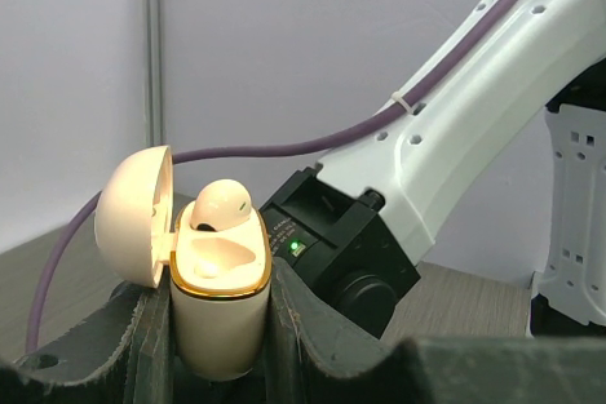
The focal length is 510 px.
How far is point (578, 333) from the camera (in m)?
0.419
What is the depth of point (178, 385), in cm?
21.9
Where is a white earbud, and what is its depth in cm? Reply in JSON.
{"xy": [222, 208], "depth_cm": 12.7}
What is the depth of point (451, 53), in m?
0.258
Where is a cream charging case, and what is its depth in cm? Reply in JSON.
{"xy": [220, 269], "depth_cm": 11.0}
